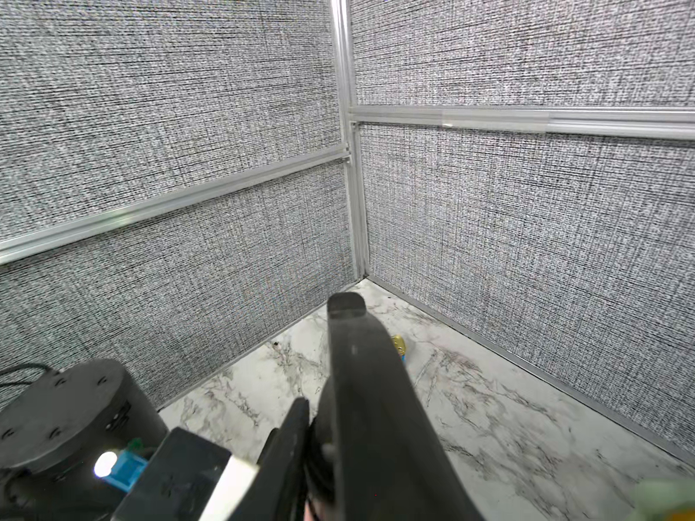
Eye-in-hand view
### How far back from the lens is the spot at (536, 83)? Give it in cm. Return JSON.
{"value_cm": 43.2}

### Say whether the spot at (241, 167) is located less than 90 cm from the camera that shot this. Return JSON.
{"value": true}

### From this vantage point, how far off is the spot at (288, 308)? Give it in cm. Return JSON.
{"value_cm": 84.8}

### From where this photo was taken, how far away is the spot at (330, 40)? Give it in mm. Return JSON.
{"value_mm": 676}

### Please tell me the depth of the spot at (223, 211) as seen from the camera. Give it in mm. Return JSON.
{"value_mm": 650}

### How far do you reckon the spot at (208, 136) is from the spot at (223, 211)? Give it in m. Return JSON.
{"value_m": 0.144}

